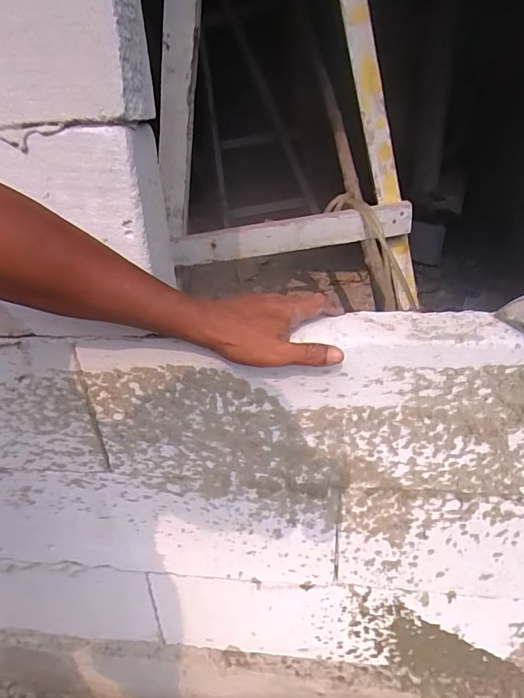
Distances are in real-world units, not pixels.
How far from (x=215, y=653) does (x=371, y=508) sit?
0.416m

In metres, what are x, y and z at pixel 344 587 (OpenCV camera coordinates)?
(0.115, 0.334, 0.617)

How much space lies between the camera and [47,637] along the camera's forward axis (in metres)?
0.754

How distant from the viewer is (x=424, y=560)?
57.1 centimetres

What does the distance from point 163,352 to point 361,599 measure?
45.7 centimetres

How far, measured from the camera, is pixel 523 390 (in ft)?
1.418

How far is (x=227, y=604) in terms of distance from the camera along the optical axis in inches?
26.09

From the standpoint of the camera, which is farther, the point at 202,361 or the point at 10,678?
the point at 10,678

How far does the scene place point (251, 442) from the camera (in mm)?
508

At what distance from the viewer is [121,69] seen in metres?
0.332

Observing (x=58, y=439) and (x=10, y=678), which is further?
(x=10, y=678)

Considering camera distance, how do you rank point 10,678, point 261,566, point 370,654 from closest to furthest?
point 261,566, point 370,654, point 10,678

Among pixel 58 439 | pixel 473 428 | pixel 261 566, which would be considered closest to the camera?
pixel 473 428

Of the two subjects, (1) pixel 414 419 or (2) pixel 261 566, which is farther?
(2) pixel 261 566

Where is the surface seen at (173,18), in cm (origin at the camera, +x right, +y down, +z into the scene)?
(-13.1, -49.0, 65.2)

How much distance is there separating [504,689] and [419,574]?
0.262 metres

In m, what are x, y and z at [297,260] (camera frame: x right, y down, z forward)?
(0.142, -0.357, 1.776)

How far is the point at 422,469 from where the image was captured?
19.49 inches

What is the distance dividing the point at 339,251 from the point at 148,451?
1.405m

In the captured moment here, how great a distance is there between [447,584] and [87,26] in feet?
2.339

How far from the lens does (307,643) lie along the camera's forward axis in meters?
0.687

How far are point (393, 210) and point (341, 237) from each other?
100 mm

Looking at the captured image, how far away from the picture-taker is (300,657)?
702 mm
